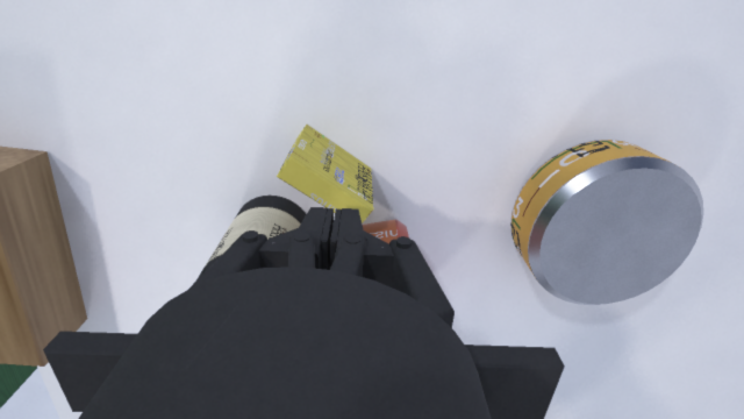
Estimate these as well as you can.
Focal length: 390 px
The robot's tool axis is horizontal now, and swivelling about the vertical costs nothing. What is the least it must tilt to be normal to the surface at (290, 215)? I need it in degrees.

About 1°

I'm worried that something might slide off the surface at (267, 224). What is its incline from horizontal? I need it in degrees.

About 90°

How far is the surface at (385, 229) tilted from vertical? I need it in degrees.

About 5°

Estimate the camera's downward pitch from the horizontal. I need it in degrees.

About 63°

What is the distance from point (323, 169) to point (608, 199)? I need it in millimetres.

About 131 mm

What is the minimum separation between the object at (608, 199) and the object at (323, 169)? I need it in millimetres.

About 81 mm

